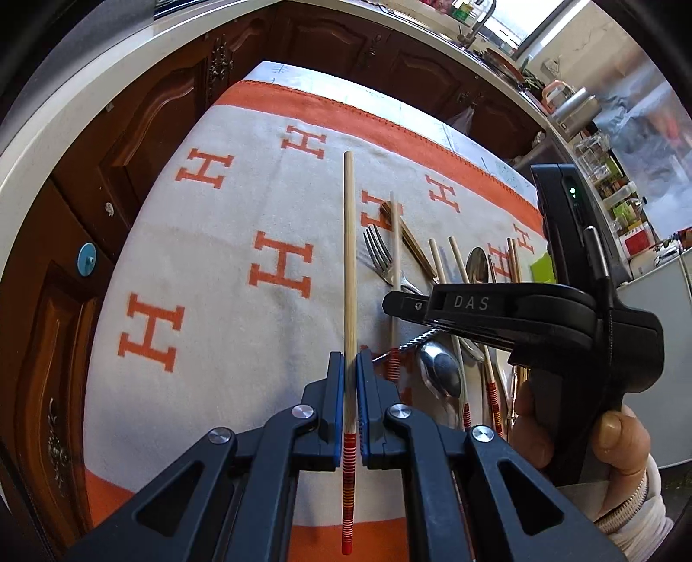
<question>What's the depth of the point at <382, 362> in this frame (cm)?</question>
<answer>19 cm</answer>
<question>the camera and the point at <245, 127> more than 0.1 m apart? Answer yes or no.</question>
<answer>yes</answer>
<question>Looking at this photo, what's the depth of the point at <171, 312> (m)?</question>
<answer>0.15 m</answer>
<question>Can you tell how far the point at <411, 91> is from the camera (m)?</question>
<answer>0.72 m</answer>
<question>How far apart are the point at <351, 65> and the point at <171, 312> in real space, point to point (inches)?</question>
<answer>36 in</answer>
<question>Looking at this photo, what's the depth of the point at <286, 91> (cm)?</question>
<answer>27 cm</answer>
